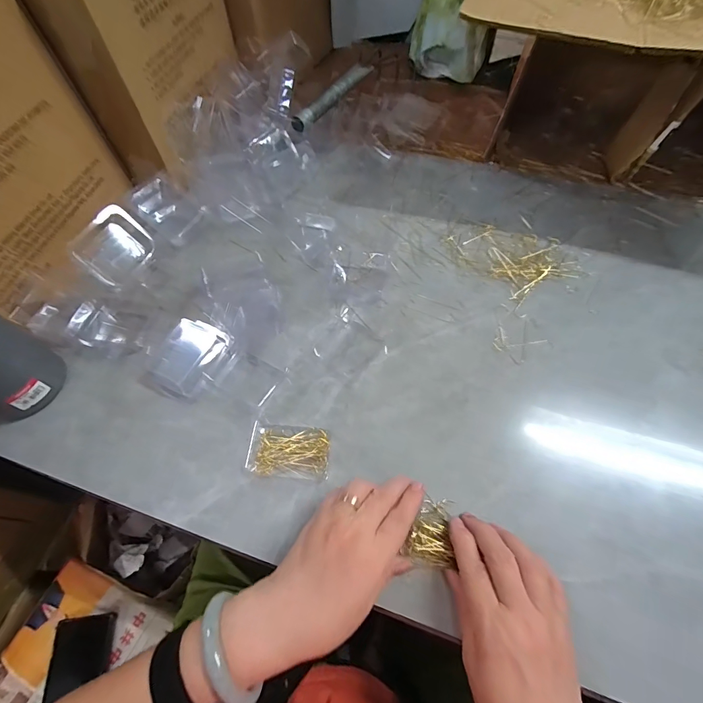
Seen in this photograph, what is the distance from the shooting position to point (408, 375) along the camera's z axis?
398mm

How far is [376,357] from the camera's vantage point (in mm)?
413

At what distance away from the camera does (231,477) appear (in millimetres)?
347

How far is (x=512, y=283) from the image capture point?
45.7 centimetres

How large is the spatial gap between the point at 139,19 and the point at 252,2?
0.227 meters

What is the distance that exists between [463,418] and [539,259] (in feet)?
0.794

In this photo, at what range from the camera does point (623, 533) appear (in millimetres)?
320

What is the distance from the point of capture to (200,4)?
1.723 feet

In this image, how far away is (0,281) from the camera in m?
0.402

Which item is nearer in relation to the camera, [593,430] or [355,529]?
[355,529]

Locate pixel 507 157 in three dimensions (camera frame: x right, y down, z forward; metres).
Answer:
(0.243, -0.303, 0.593)

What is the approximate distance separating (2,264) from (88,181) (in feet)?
0.511

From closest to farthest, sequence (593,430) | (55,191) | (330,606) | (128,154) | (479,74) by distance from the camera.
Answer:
1. (330,606)
2. (593,430)
3. (55,191)
4. (128,154)
5. (479,74)

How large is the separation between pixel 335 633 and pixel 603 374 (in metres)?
0.355

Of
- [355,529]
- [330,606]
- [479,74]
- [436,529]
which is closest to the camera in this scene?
[330,606]

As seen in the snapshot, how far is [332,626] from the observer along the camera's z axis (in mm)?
241

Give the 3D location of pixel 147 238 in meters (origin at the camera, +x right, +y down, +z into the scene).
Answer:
(-0.281, -0.155, 0.506)

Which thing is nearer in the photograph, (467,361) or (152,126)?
(467,361)

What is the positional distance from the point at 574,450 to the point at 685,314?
0.755ft

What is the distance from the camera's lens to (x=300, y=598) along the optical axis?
24.5cm

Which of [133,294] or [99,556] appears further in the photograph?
[99,556]

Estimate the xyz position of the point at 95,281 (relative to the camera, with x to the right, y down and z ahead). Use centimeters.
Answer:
(-32.2, -8.7, 45.8)

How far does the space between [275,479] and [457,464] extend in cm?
17.2
